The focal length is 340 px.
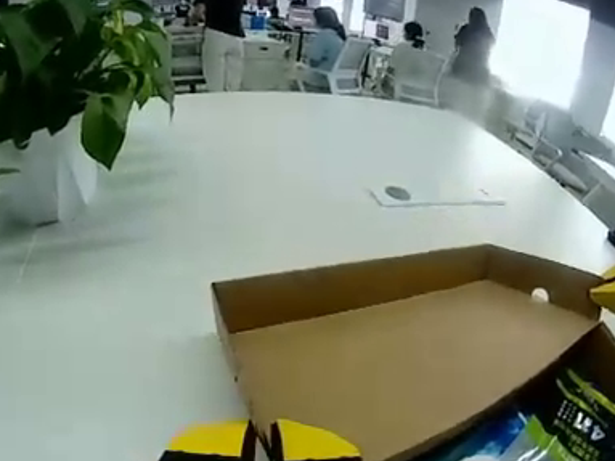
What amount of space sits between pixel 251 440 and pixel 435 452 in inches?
5.41

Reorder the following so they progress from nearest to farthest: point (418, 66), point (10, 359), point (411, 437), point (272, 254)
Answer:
point (411, 437), point (10, 359), point (272, 254), point (418, 66)

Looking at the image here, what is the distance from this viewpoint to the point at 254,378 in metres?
0.184

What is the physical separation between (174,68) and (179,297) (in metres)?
2.863

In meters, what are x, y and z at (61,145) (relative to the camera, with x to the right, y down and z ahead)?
(-0.261, -0.101, 0.288)

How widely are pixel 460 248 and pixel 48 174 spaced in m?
0.453

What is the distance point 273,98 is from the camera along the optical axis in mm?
851

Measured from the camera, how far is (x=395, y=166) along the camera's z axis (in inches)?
23.24

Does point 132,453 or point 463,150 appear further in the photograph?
point 463,150

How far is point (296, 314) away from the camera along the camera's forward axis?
0.256 metres

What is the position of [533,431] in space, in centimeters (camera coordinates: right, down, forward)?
(16.1, 12.8, 16.2)

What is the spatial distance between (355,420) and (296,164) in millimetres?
432

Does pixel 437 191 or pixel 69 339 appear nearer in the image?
pixel 69 339

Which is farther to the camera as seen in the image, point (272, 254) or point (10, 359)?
point (272, 254)

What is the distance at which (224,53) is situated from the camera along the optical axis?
2301 millimetres

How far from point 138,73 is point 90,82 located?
0.216 ft

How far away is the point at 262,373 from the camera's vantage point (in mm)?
189

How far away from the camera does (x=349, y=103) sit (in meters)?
0.919

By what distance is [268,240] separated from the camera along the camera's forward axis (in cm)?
36.4

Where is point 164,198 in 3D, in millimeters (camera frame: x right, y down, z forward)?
(-181, -44, 404)

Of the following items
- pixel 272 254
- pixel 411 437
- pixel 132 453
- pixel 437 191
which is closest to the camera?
pixel 411 437

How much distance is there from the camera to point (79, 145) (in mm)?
319

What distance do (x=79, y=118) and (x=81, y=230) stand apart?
0.133 metres
